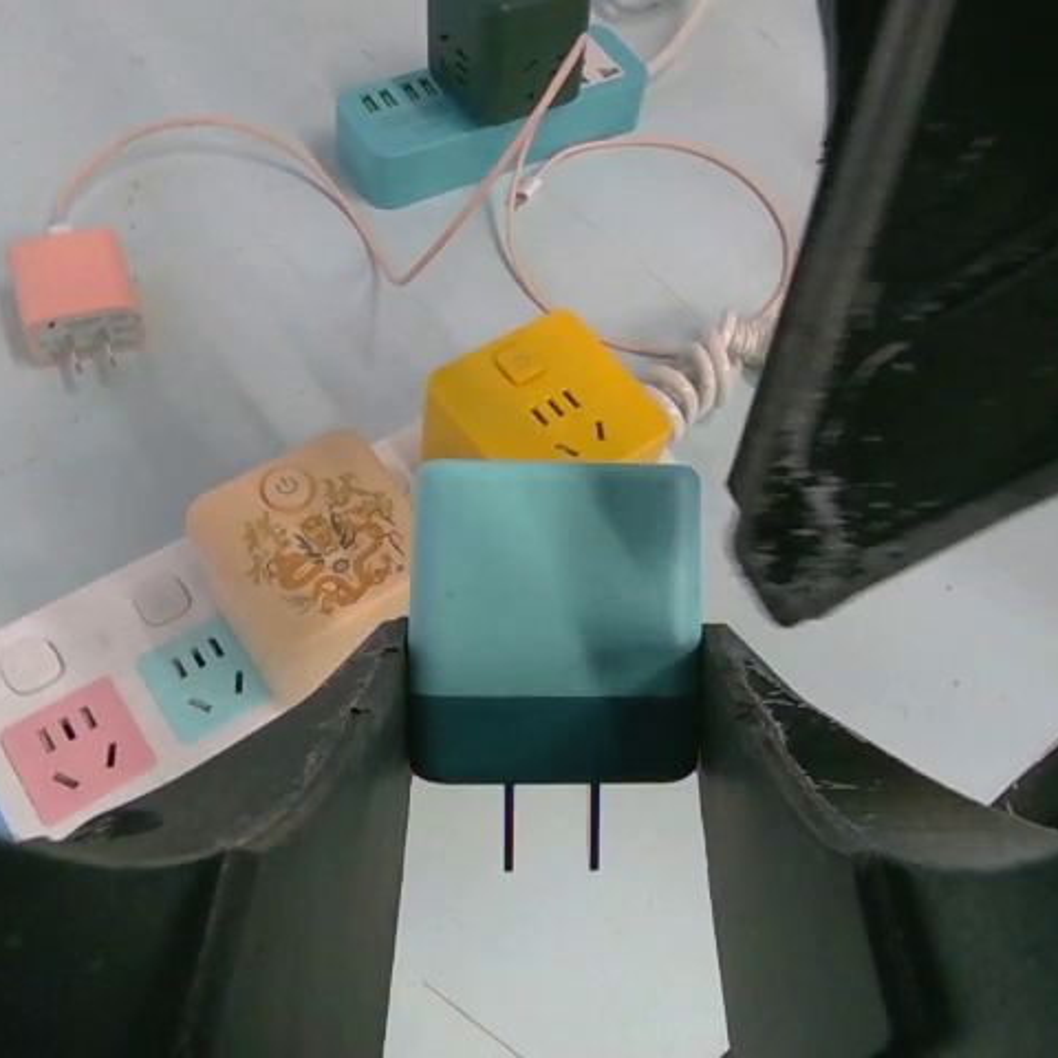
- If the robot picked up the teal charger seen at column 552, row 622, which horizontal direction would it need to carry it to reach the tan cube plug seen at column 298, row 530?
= left
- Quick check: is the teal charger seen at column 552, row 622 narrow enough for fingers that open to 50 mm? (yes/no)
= yes
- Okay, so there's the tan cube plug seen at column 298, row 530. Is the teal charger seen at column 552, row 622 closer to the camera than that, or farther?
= closer
